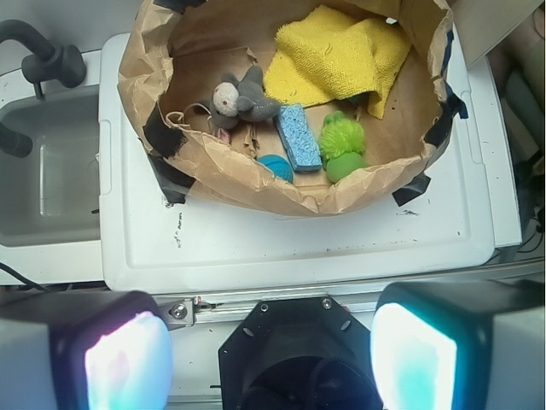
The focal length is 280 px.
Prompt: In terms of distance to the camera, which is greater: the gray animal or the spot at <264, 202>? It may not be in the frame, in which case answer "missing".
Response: gray animal

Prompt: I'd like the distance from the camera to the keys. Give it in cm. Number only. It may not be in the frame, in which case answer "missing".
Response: missing

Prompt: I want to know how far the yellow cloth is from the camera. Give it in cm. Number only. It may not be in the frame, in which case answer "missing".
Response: 26

